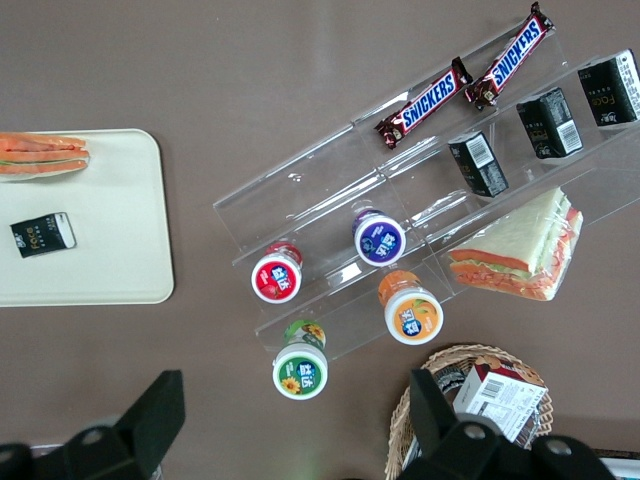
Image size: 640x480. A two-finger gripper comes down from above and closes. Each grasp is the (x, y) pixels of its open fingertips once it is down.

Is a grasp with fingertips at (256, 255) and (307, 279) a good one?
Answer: Yes

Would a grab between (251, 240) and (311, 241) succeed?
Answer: No

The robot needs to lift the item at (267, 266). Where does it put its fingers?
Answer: [[250, 259], [308, 284]]

